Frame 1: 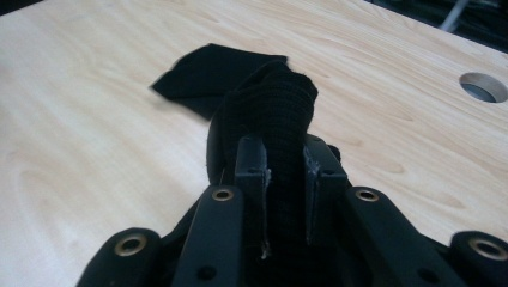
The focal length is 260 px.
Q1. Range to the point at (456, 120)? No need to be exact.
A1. About 27 centimeters

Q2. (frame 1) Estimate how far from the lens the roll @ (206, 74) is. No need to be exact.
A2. About 27 centimeters

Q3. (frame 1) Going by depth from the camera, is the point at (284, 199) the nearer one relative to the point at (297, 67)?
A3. Yep

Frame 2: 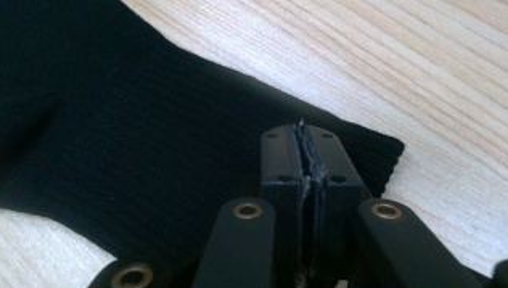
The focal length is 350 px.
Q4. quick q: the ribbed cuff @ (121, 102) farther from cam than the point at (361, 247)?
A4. Yep

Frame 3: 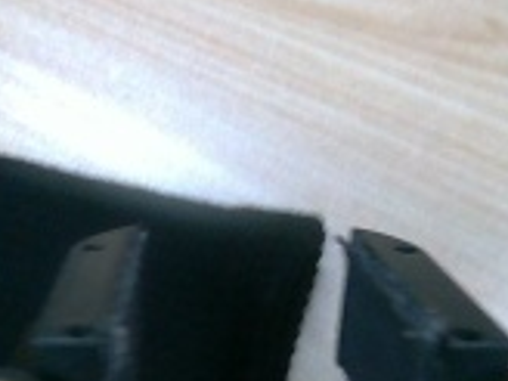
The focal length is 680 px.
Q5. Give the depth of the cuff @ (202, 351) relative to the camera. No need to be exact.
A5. About 12 centimeters

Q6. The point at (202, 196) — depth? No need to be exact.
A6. About 15 centimeters

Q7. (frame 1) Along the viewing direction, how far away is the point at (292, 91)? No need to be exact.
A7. About 11 centimeters

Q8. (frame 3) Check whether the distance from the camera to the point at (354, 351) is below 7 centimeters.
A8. Nope

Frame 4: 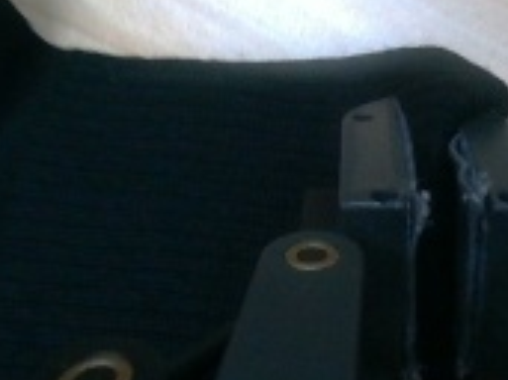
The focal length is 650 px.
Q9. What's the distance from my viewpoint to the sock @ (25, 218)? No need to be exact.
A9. About 11 centimeters

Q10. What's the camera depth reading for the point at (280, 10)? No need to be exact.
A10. About 14 centimeters

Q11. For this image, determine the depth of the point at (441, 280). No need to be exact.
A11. About 9 centimeters

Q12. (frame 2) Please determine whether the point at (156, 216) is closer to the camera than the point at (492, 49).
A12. Yep

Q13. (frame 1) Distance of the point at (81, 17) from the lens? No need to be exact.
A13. About 37 centimeters

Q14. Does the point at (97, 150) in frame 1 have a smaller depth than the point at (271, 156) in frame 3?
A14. Nope

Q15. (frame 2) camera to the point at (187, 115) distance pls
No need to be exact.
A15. About 11 centimeters

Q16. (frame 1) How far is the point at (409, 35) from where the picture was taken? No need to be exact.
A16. About 35 centimeters

